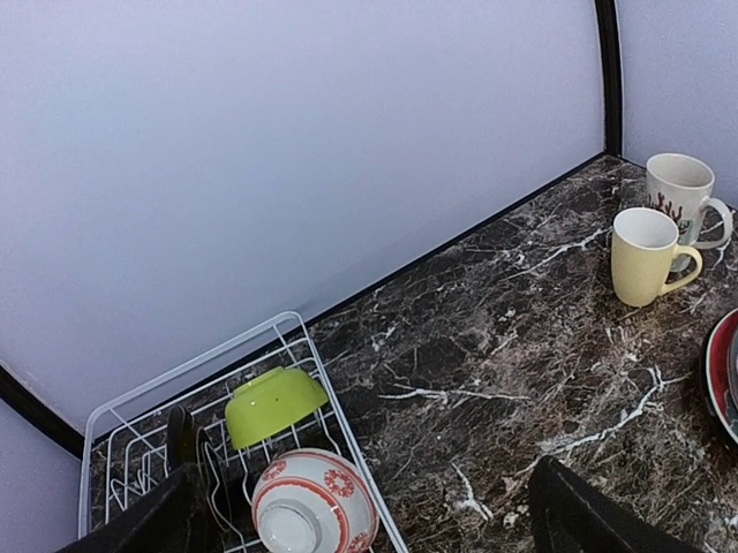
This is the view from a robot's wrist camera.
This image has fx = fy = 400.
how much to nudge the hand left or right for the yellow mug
Right by 11.8 in
